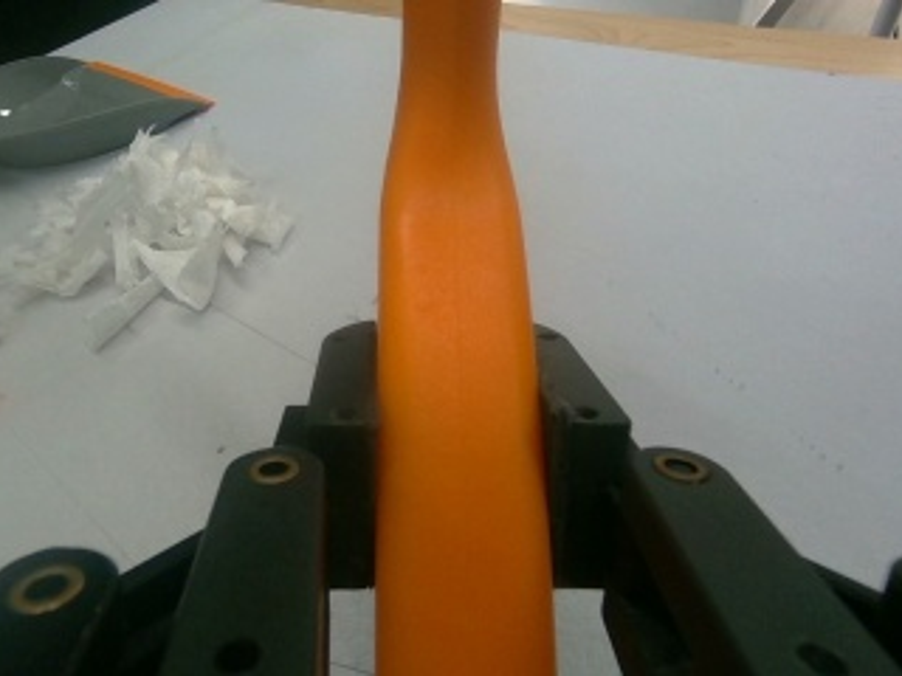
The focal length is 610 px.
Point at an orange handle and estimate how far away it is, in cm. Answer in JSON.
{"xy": [463, 505], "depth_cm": 7.7}
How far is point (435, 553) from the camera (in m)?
0.076
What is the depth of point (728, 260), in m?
0.238
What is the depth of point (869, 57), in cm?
35.6
